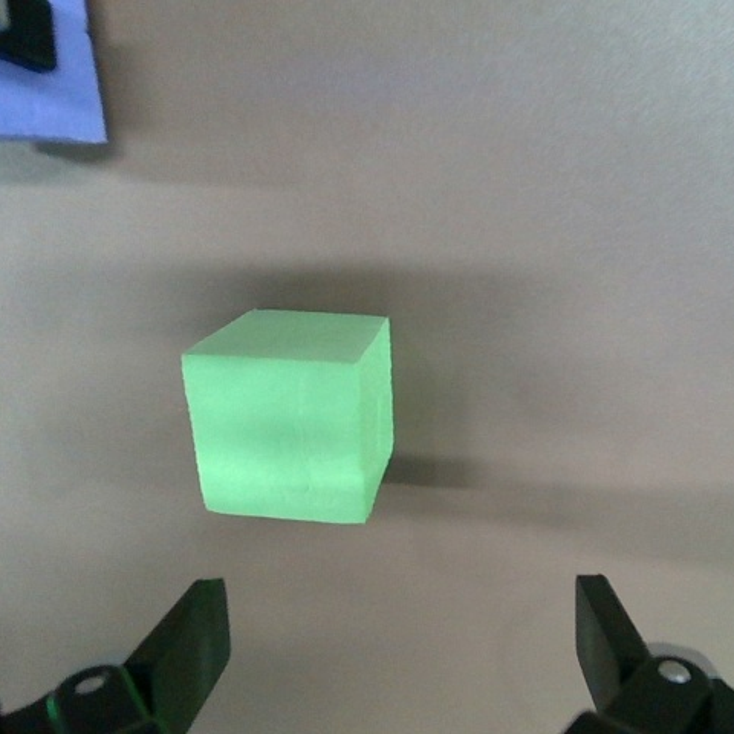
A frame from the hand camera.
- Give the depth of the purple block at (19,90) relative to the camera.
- 7.2 inches
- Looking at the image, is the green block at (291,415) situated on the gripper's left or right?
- left
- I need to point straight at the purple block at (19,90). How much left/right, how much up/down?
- left 4.8 inches, then up 5.7 inches
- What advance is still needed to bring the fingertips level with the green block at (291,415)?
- 1.2 inches
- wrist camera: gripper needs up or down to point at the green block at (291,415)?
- up
